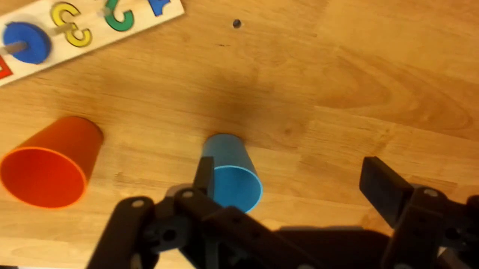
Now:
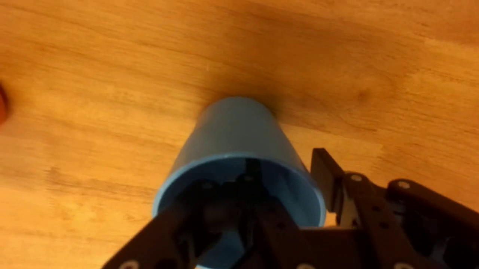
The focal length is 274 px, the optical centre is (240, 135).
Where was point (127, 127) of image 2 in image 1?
[164, 150]
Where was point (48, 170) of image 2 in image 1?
[117, 174]
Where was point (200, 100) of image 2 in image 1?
[205, 135]
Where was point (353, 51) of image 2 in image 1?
[280, 111]
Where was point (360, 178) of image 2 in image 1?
on the gripper
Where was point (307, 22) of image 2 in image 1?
[257, 100]
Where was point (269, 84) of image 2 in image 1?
[240, 127]
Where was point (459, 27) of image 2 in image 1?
[329, 100]
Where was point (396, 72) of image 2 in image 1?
[302, 120]
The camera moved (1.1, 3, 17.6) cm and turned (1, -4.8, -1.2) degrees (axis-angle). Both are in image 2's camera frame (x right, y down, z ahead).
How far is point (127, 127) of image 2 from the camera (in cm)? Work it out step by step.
Match in image 1: (164, 150)
Lens distortion: small
Without the rotation = (164, 150) rotated by (-1, 4.8, 1.2) degrees = (188, 153)
Disparity in x = 188 - 127 = 61 px
Pixels from centre = 188 - 240 = -52 px
Depth = (focal length · move right - pixels from centre · move ahead) / disparity = (274 · 1.1 - (-52) · 17.6) / 61 = (301.4 - (-915.2)) / 61 = 1216.6 / 61 = 19.9 cm
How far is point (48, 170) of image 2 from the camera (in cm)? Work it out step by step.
Match in image 1: (117, 174)
Lens distortion: small
Without the rotation = (117, 174) rotated by (-1, 4.8, 1.2) degrees = (143, 175)
Disparity in x = 143 - 48 = 95 px
Pixels from centre = 143 - 240 = -97 px
Depth = (focal length · move right - pixels from centre · move ahead) / disparity = (274 · 1.1 - (-97) · 17.6) / 95 = (301.4 - (-1707.2)) / 95 = 2008.6 / 95 = 21.1 cm
